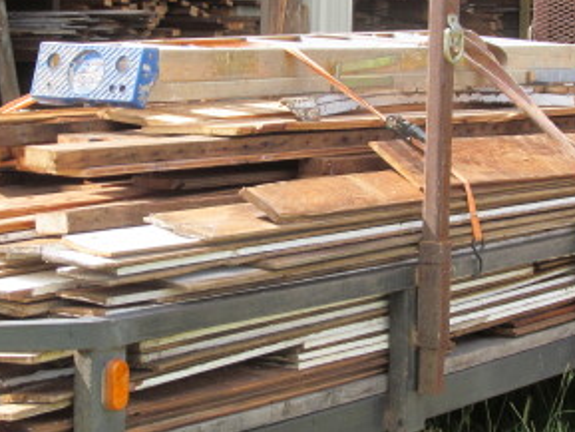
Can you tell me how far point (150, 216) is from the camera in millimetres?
4011

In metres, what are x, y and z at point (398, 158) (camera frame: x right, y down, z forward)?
(0.37, -0.19, 4.83)

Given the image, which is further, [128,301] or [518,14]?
[518,14]

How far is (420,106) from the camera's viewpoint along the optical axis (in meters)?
5.60

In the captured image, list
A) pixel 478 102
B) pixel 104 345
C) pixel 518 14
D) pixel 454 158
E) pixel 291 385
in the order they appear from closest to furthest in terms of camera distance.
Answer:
pixel 104 345 < pixel 291 385 < pixel 454 158 < pixel 478 102 < pixel 518 14

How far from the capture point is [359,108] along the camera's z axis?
207 inches

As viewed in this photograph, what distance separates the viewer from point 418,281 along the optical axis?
179 inches

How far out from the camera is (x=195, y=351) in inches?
155

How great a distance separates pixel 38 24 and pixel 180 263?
35.2 feet

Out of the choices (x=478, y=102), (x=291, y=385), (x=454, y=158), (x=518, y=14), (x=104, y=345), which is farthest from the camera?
(x=518, y=14)

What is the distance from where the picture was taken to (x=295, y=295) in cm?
409

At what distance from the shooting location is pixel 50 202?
4.24 metres

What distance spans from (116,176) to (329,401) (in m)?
0.94

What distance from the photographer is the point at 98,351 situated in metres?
3.55

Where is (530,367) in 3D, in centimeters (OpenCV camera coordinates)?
(87, 54, 530)

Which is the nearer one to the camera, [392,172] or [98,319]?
[98,319]

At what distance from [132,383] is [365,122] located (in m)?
1.64

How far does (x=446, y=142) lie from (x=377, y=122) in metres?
0.73

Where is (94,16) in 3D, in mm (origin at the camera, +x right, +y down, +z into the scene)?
(-1887, -1945, 14320)

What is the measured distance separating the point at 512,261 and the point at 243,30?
10.5m

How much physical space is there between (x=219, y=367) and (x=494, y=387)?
1.36m

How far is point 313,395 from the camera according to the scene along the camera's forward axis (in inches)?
169
